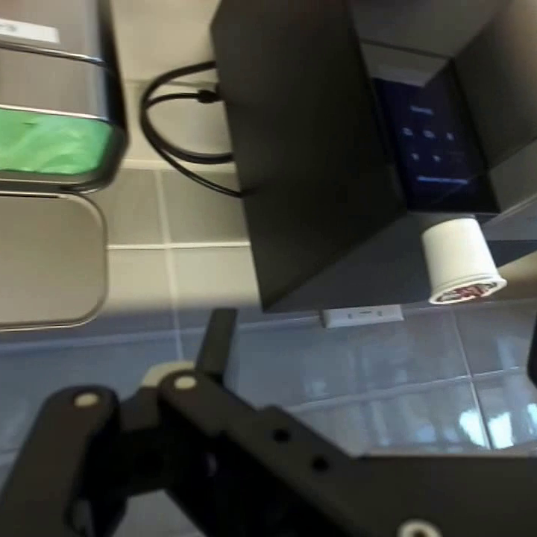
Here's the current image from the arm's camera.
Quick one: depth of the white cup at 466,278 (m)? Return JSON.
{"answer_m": 0.336}
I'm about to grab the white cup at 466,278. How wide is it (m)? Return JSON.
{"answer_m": 0.041}
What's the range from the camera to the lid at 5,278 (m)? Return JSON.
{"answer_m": 0.517}
